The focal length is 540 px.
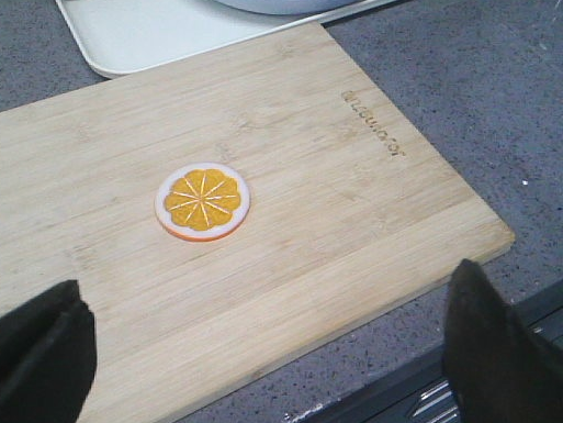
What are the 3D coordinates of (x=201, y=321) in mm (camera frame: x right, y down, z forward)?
(-42, 58, 286)

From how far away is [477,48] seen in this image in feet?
1.442

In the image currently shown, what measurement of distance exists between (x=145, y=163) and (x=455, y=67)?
0.827 feet

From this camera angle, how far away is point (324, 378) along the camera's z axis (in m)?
0.280

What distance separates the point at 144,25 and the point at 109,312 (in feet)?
0.885

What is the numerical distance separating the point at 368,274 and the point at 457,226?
6.5cm

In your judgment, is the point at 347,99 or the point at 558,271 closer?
the point at 558,271

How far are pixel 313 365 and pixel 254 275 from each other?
59 millimetres

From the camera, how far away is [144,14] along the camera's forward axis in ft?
1.519

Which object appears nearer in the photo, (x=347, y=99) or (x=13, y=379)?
(x=13, y=379)

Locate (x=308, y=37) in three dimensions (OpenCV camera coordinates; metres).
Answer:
(0.022, -0.138, 0.428)

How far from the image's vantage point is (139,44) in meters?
0.439

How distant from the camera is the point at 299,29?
43.5cm

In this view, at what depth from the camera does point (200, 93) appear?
390mm

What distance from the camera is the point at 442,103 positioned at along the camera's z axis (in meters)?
0.402

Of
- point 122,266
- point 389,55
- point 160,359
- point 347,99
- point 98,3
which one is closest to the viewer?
point 160,359

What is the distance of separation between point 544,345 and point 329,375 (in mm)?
210

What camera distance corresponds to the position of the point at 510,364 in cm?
8.5

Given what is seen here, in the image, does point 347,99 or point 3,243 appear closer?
point 3,243

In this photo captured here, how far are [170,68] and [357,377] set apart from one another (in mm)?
260

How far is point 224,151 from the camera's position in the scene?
358 mm

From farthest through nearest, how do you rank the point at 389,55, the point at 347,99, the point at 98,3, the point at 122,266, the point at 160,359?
the point at 98,3 → the point at 389,55 → the point at 347,99 → the point at 122,266 → the point at 160,359

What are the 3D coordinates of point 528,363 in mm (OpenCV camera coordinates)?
(37, 23, 81)
